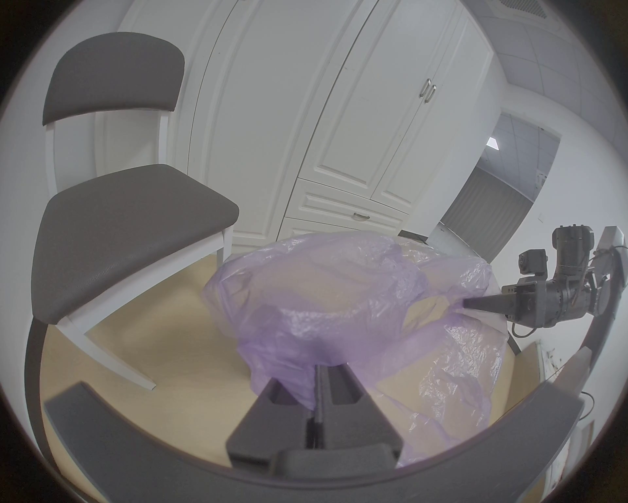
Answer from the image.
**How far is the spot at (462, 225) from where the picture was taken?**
The spot at (462, 225) sits about 464.2 cm away.

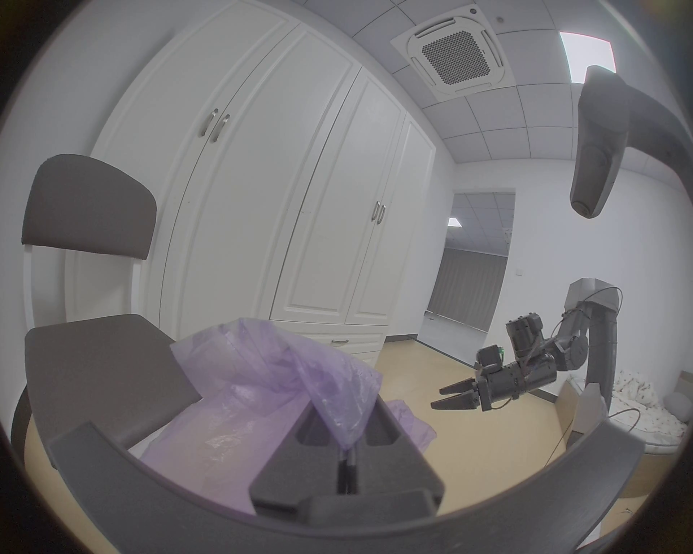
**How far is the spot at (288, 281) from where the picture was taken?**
The spot at (288, 281) sits about 72.3 cm away.

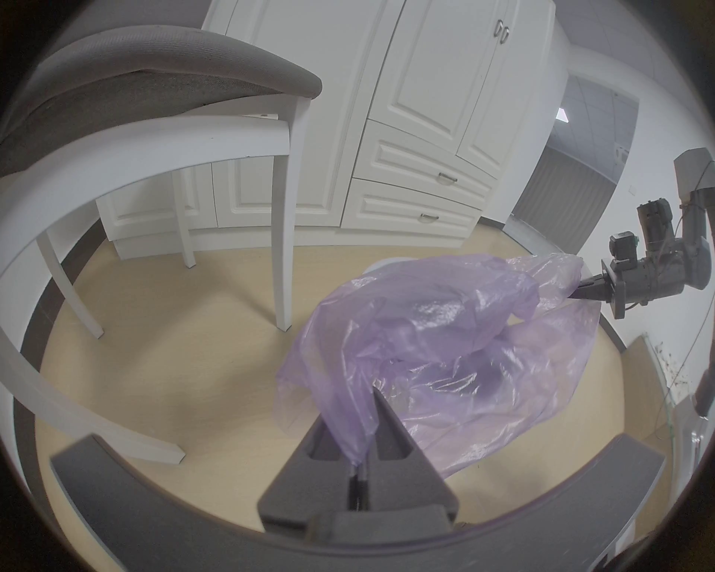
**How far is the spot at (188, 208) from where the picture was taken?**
The spot at (188, 208) sits about 41.2 cm away.

